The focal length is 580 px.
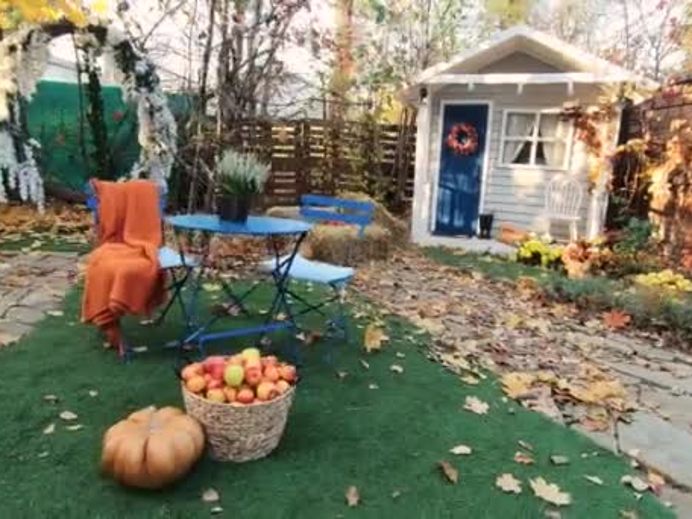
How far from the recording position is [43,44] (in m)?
5.13

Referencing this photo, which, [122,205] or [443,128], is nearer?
[122,205]

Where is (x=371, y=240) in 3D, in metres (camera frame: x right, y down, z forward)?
(0.28, -0.21, 6.43)

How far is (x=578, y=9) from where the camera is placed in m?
14.5

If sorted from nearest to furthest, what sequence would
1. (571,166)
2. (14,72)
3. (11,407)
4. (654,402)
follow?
1. (11,407)
2. (654,402)
3. (14,72)
4. (571,166)

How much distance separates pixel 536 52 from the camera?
7.85 meters

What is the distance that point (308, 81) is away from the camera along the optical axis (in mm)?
9967

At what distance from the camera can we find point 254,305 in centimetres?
431

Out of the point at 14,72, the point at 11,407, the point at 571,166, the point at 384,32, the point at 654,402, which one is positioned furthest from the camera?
the point at 384,32

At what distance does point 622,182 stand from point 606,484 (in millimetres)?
6453

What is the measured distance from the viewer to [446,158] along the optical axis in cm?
857

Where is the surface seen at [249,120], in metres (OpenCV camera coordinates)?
(-1.29, -1.87, 7.74)

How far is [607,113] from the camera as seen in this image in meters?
7.45

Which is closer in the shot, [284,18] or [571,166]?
[284,18]

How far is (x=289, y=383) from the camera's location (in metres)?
2.36

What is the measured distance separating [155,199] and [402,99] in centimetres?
616

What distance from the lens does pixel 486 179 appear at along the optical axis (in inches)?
333

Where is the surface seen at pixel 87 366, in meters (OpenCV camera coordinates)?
(-1.36, 0.56, 3.04)

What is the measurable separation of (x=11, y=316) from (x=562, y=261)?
5.61m

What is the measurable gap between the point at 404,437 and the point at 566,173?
6566 mm

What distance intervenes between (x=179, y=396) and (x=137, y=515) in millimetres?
886

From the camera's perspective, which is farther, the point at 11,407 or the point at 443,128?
the point at 443,128

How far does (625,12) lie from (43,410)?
48.3 ft
